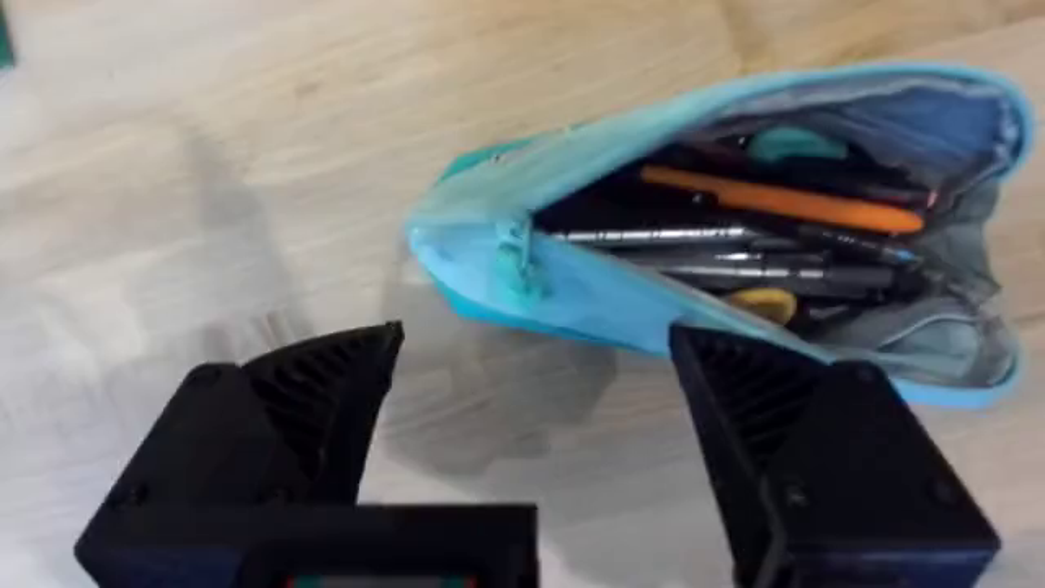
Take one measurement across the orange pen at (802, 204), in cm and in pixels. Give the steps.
Actual span ≈ 11.3 cm
Edge pixels: (643, 178), (923, 225)
Span in pixels = √((923 − 643)² + (225 − 178)²) = 284 px
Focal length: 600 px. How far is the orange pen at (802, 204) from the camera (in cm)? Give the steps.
Distance = focal length × actual span ÷ span in pixels = 600 × 11.3 ÷ 284 = 23.9 cm
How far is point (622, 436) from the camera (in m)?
0.289
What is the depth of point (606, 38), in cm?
28.0
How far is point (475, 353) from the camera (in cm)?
29.2
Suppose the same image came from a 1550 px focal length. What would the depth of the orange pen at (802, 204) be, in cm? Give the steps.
Distance = focal length × actual span ÷ span in pixels = 1550 × 11.3 ÷ 284 = 61.7 cm
